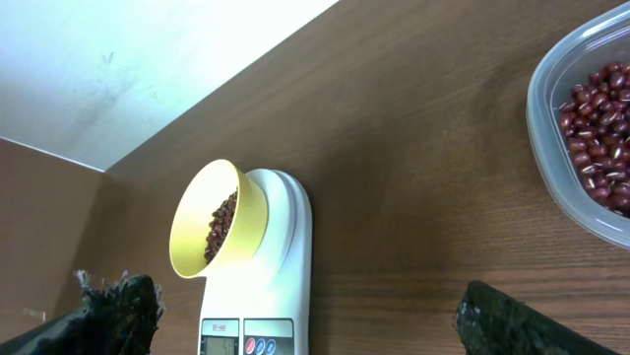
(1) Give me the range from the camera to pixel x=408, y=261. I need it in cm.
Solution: About 25 centimetres.
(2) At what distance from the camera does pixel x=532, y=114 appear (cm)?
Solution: It's roughly 16 centimetres from the lens.
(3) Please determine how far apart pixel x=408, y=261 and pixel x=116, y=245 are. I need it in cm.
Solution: 66 centimetres or so.
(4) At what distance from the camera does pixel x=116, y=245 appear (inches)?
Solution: It's about 27 inches away.
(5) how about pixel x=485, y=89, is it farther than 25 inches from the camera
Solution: nope
